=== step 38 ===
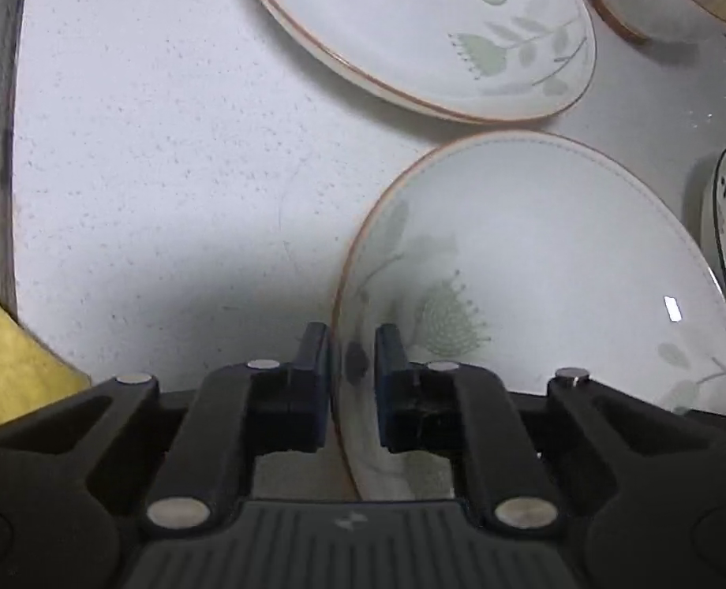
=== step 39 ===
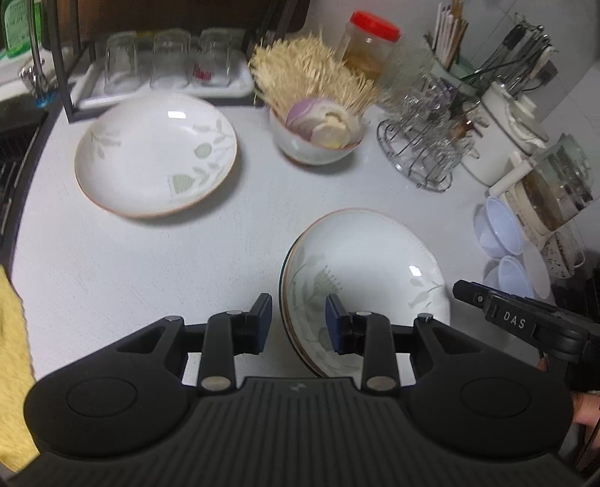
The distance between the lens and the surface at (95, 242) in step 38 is 17 centimeters.
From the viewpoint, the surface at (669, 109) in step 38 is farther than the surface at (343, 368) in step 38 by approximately 16 centimeters.
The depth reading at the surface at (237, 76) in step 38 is 21 centimeters.
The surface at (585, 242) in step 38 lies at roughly 22 centimeters from the camera.
